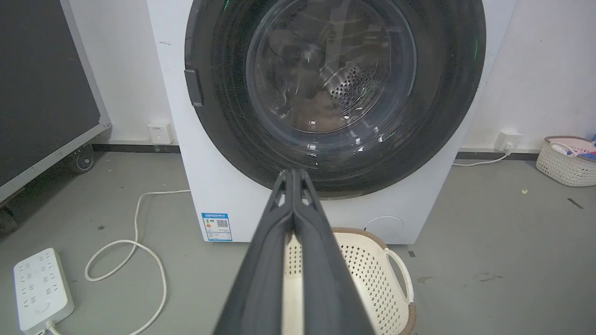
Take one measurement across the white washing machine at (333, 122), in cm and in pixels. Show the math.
Physical size ≈ 59.4 cm
Edge pixels: (174, 122), (469, 122)
Apparent size = 469 - 174 = 295 px
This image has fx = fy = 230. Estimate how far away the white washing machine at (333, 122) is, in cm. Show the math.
Depth = focal length × physical size / apparent size = 230 × 59.4 / 295 = 46.3 cm
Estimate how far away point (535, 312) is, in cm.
51.3
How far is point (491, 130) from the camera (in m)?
1.064
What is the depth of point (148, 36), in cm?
86.3
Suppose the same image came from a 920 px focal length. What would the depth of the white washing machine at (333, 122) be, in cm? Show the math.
Depth = focal length × physical size / apparent size = 920 × 59.4 / 295 = 185.2 cm
